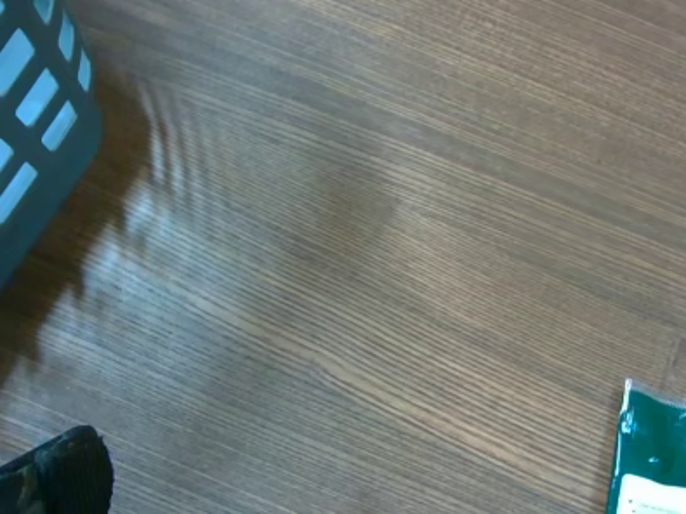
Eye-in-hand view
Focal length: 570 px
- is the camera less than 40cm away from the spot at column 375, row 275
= Yes
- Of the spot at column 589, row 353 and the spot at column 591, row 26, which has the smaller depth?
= spot at column 589, row 353
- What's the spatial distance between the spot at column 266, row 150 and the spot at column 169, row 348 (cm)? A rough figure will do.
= 11
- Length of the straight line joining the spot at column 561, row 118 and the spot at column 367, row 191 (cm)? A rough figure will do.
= 12
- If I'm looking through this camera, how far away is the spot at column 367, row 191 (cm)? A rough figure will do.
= 30
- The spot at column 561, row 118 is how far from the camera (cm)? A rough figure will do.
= 31
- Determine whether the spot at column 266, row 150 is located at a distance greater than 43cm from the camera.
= No
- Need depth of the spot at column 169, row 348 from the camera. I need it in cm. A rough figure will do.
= 27
